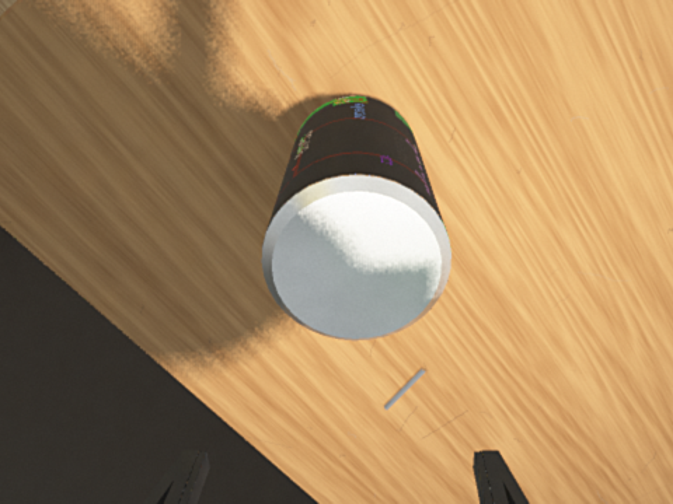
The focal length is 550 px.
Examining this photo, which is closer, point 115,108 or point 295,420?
point 115,108

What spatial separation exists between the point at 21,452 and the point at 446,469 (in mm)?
467

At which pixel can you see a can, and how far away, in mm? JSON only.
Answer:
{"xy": [356, 226], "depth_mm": 180}

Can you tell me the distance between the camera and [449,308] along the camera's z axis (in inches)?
13.41

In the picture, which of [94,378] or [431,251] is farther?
[94,378]

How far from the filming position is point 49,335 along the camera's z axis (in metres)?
0.72

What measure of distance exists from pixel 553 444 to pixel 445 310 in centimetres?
14.9

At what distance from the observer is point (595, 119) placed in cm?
28.2

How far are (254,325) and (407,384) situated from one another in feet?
0.36

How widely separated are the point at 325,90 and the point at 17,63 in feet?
0.49

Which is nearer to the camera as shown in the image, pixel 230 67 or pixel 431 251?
pixel 431 251

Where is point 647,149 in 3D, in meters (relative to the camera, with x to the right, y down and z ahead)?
(0.168, -0.056, 0.288)

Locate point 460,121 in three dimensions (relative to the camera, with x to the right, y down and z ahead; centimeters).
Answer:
(6.5, -6.9, 28.5)

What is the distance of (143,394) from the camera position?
801mm

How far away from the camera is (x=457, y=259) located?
324 mm

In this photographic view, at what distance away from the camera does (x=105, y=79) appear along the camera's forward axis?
0.28 m

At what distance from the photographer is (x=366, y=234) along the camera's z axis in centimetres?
18.2

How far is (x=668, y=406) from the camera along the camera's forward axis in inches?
14.78
